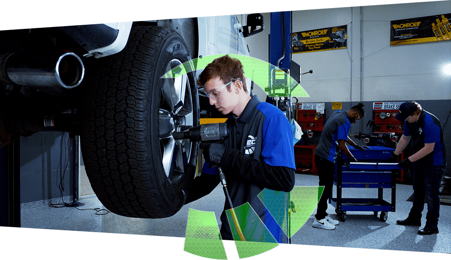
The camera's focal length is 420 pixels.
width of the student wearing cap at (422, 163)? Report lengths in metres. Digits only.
0.55
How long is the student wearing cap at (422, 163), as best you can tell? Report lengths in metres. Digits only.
1.53
